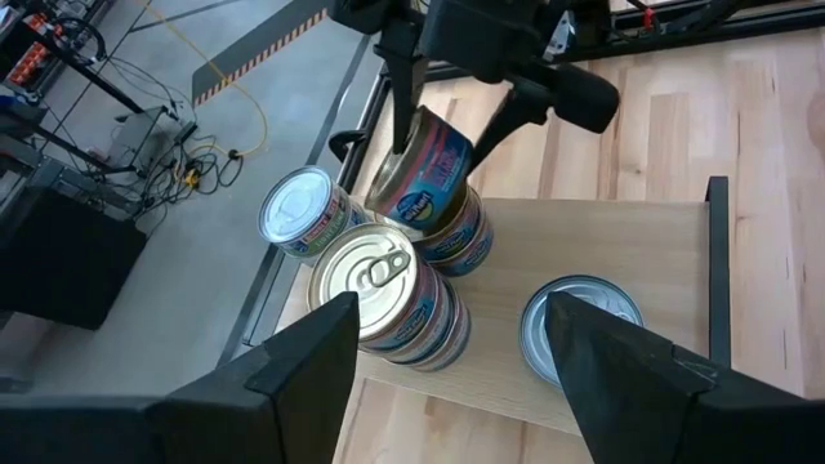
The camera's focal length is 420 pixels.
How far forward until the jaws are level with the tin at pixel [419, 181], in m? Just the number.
0.183
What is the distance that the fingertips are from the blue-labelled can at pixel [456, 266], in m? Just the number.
0.263
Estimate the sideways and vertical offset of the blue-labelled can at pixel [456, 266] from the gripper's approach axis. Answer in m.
right by 0.025 / down by 0.097
